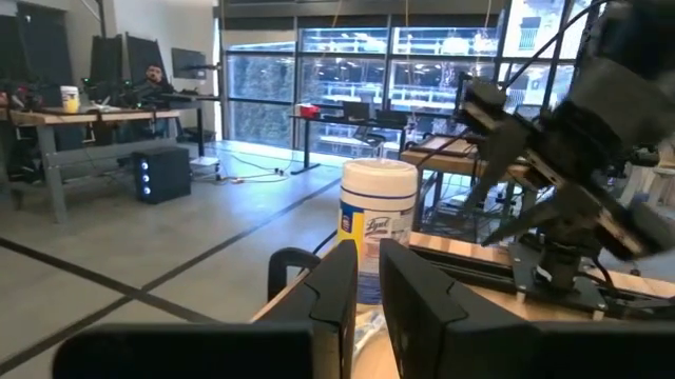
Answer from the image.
Should the TCP slide left or right to align with the white canister at x=378, y=196?
Answer: right
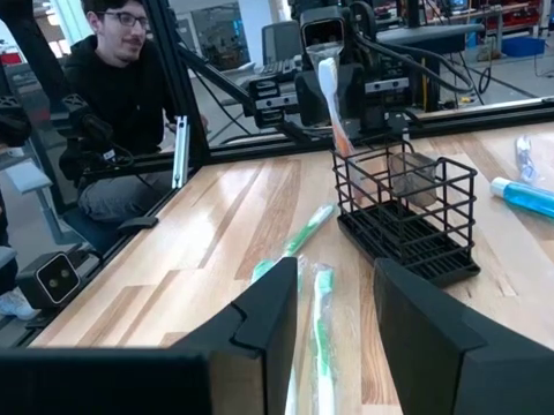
Should the TCP slide left or right to align with the blue tube at x=522, y=195?
Answer: right
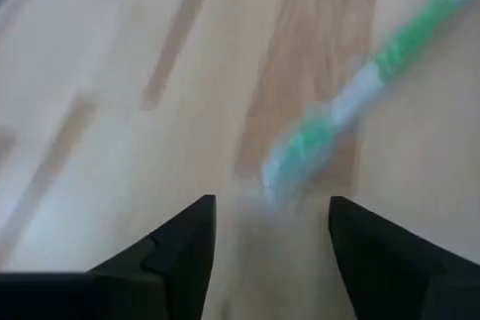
Should the TCP slide left or right to align with the toothbrush at x=298, y=157?
Answer: right
